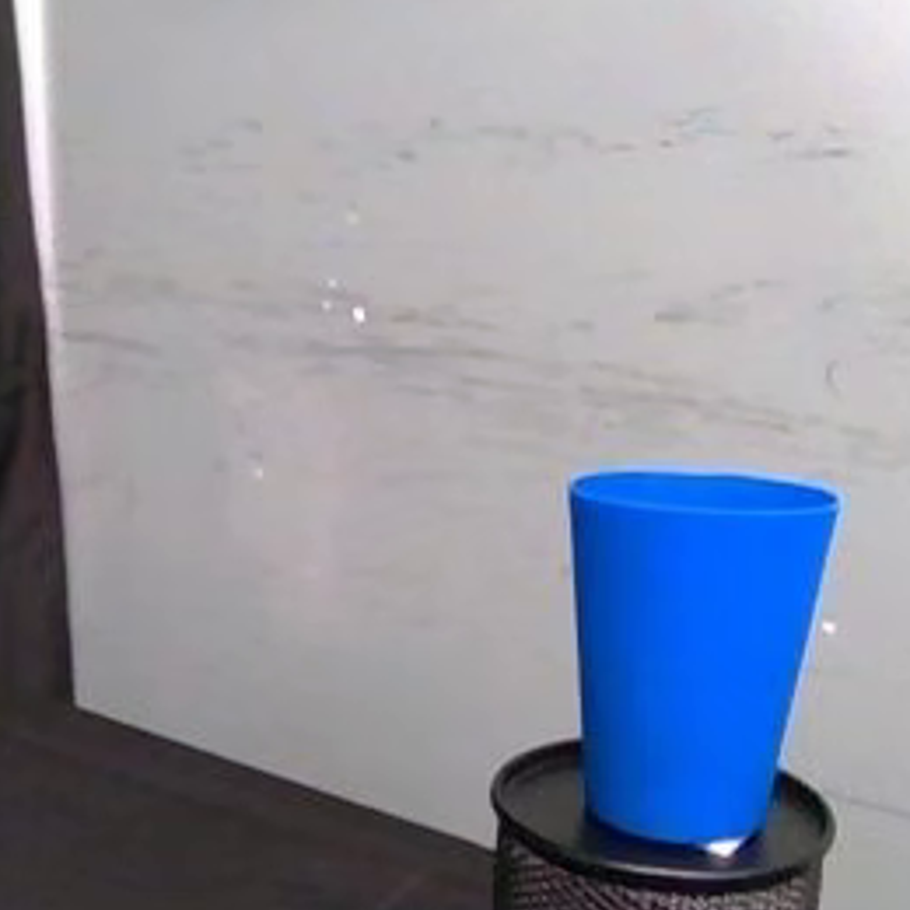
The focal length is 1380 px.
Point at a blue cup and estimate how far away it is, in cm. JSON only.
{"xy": [694, 565], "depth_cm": 30.3}
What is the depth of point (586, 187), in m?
0.761
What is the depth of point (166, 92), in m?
0.959
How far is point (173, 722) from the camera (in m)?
1.078
